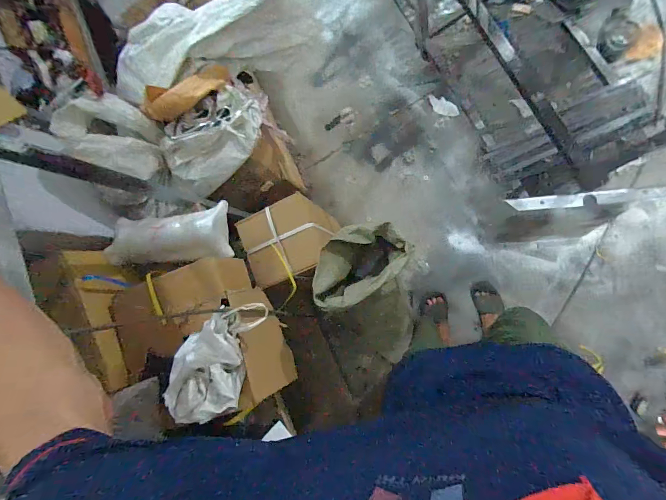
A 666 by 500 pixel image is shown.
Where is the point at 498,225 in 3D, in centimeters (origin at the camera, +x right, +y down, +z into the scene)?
(67.5, -9.8, 135.9)

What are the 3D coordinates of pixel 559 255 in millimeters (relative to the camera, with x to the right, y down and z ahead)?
(890, 23, 1309)

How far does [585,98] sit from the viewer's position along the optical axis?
132.9cm

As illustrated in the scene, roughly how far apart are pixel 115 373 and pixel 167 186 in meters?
0.61

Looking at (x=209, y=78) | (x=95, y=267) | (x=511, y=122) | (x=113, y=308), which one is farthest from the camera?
(x=511, y=122)

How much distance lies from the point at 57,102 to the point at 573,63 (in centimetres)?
195.7

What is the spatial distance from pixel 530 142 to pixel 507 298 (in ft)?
2.04

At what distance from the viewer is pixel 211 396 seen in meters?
0.69

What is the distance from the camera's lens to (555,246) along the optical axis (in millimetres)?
1310

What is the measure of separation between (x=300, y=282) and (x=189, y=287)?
0.937ft

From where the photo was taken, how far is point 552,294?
52.29 inches

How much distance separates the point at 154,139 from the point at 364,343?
1003mm

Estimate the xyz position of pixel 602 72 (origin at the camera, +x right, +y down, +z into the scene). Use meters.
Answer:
(1.027, -0.677, 1.266)

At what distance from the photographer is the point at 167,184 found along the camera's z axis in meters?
1.15

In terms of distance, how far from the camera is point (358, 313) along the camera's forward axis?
1.04 metres

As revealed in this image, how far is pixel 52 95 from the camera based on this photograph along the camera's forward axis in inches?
47.05

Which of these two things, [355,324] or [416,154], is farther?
[416,154]

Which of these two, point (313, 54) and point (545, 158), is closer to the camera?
point (545, 158)

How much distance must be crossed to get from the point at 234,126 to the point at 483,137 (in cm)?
96.5

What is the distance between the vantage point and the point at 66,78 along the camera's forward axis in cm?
126.1

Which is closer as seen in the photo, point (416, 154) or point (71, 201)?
point (71, 201)

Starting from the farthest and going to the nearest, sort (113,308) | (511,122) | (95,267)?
(511,122) → (95,267) → (113,308)

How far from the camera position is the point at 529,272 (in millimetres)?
1353
